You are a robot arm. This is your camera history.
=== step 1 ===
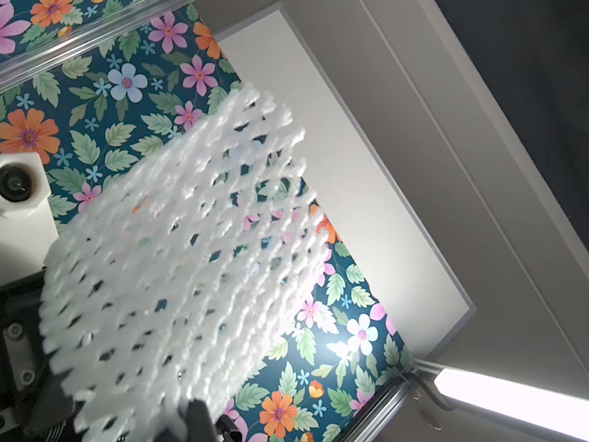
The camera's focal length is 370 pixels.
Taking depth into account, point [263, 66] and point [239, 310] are 95 cm apart.
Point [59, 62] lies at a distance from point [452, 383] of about 106 cm.
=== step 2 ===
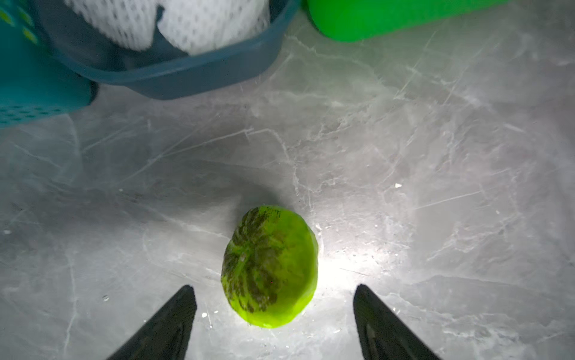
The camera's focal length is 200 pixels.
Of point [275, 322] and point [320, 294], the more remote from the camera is point [320, 294].
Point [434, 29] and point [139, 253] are 34 cm apart.
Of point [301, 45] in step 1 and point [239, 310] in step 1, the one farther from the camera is point [301, 45] in step 1.
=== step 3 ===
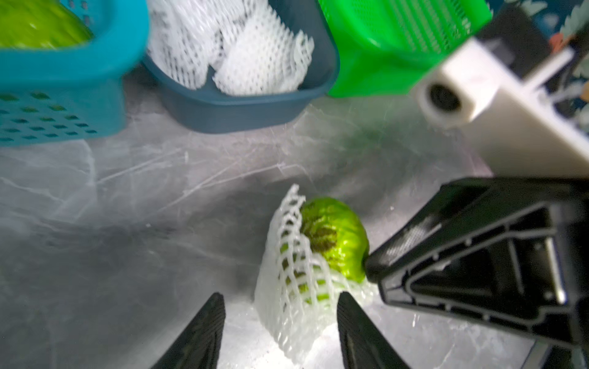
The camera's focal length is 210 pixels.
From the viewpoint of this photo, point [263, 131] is 22 cm away.
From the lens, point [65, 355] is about 13 cm away.
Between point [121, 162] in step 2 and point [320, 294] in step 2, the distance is 22 cm.
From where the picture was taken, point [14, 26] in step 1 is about 53 cm away.
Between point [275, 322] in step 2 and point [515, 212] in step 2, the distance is 25 cm.
